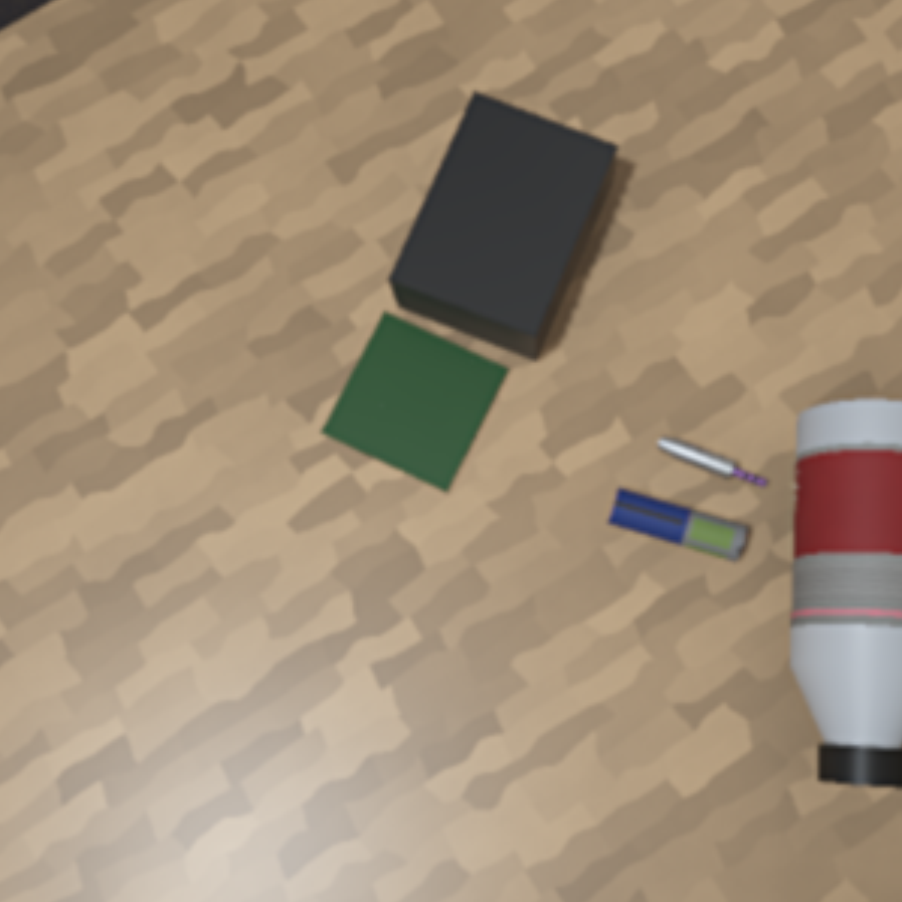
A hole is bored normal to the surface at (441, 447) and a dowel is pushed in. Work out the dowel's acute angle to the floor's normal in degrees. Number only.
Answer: 0
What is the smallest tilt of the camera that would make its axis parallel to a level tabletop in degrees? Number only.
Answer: 76
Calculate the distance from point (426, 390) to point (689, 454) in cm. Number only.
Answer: 10.3
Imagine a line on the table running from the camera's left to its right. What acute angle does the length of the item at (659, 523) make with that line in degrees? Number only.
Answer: 18
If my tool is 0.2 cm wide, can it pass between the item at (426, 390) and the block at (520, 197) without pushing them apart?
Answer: Yep
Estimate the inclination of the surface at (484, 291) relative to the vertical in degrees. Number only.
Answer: 90
